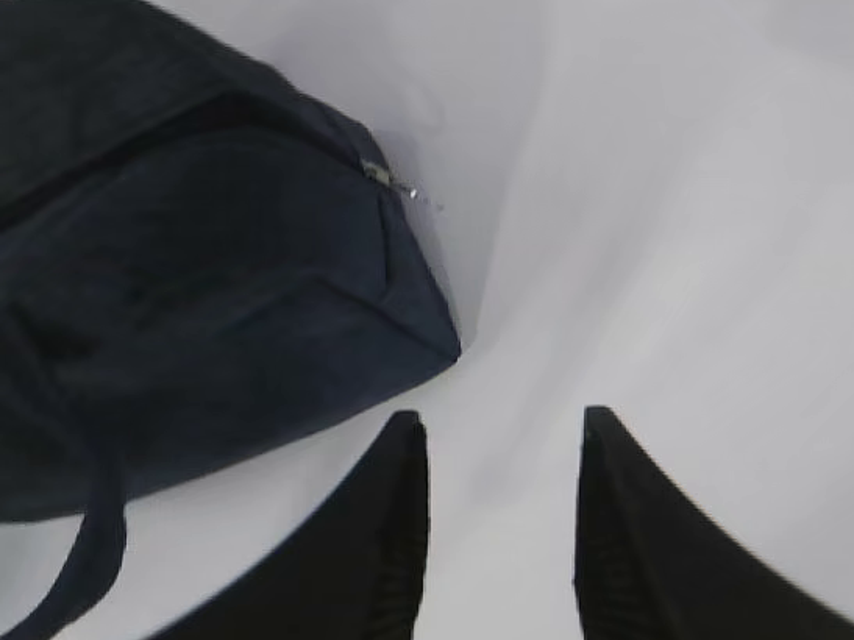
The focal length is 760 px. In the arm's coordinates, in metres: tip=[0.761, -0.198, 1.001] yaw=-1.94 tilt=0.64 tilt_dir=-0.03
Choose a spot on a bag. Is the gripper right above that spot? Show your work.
Bag: pixel (189, 236)
Where the gripper would land: (607, 440)
Offset right in the picture ~ -0.113 m
Offset up in the picture ~ 0.064 m
Picture right, in the arm's axes = (cos(yaw), sin(yaw)) = (cos(-1.94), sin(-1.94)) = (-0.361, -0.933)
Picture up, in the arm's axes = (-sin(yaw), cos(yaw)) = (0.933, -0.361)
Move = offset right * picture right + offset up * picture up = -0.113 * (-0.361, -0.933) + 0.064 * (0.933, -0.361) = (0.101, 0.082) m
New position = tip + move = (0.761, -0.198) + (0.101, 0.082) = (0.862, -0.116) m
Length of the move = sqrt(0.101**2 + 0.082**2) = 0.130 m
Lined up (within 0.02 m)? 0.130 >= 0.02, so no
